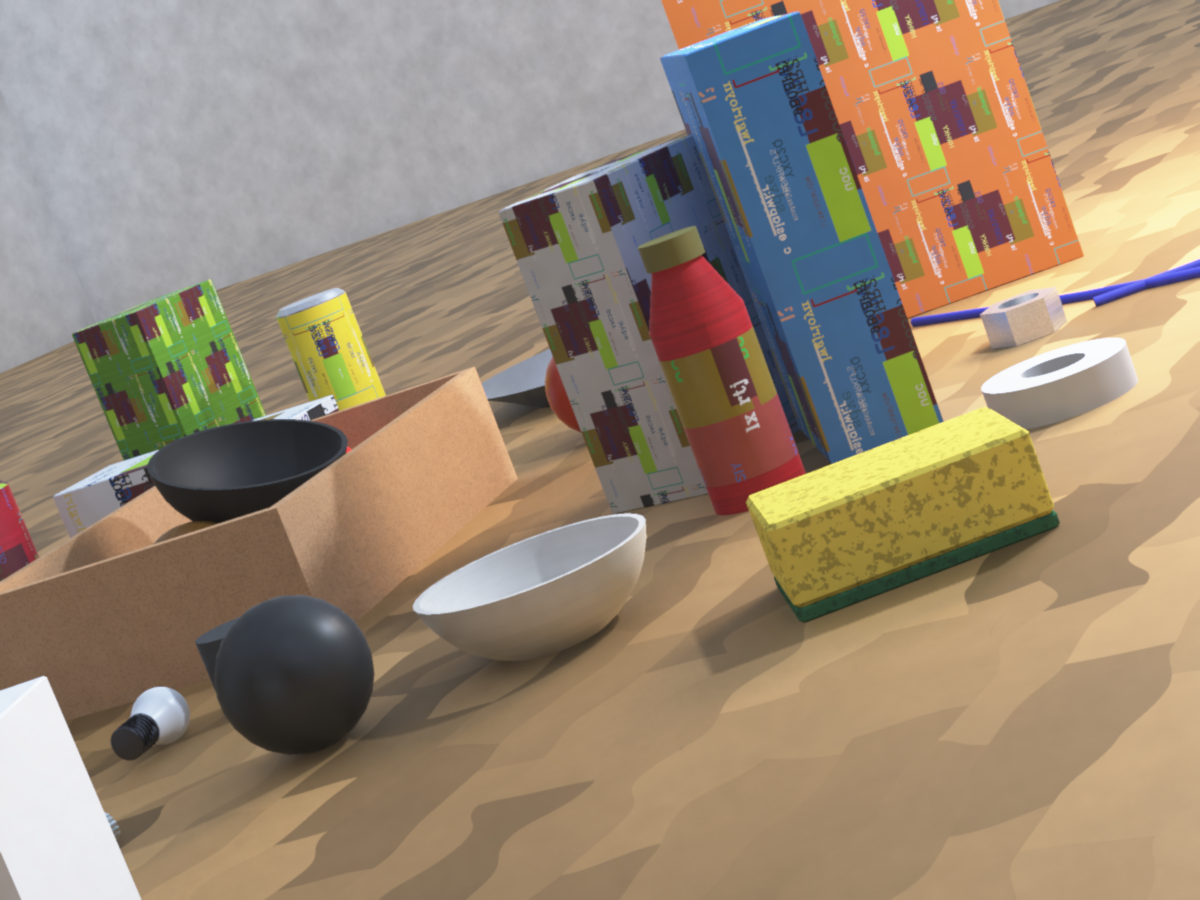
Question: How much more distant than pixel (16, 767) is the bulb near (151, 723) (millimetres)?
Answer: 297 millimetres.

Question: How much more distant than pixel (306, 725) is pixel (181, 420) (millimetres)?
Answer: 791 millimetres.

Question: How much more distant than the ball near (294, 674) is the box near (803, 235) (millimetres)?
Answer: 191 millimetres.

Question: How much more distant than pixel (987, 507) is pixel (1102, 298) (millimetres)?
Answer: 408 millimetres.

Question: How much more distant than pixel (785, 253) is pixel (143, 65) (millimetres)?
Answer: 4230 millimetres.

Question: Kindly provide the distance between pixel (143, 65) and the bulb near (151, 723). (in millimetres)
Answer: 4488 millimetres.

